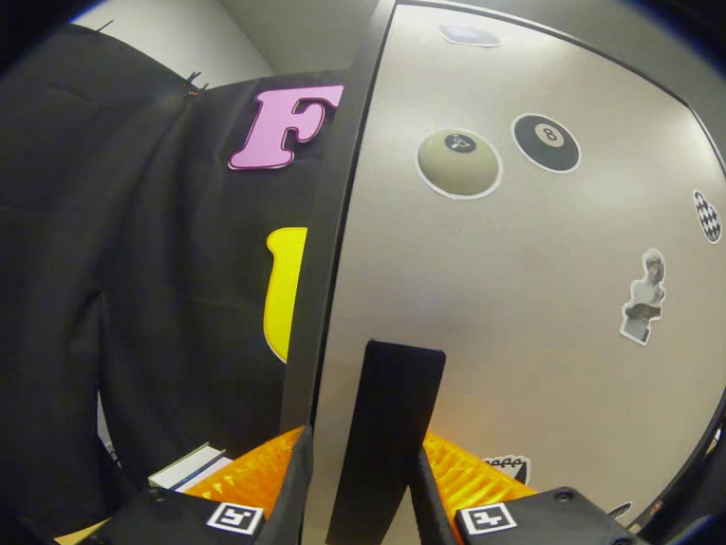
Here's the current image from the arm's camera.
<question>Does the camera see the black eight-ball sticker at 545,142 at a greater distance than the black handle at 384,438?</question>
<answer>Yes.</answer>
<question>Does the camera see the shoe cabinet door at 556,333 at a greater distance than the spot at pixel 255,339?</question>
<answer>No.</answer>
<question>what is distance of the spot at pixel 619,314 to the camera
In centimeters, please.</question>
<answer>12.6 centimeters.</answer>
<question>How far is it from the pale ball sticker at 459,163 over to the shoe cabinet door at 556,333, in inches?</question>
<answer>4.4 inches.</answer>
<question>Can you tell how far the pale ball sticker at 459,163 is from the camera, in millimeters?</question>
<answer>150 millimeters.</answer>
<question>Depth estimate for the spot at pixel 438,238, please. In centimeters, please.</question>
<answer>14.6 centimeters.</answer>
